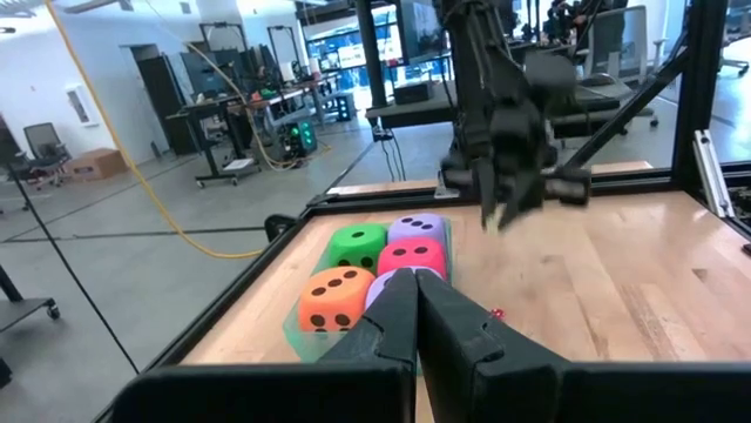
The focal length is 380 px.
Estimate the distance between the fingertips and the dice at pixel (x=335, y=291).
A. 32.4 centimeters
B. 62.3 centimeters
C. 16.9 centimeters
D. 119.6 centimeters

A

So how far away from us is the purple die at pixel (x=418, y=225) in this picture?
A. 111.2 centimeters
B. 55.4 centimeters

B

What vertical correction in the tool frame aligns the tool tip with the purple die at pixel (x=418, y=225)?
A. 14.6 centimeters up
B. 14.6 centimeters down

B

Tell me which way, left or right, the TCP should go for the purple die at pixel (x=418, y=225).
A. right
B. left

A

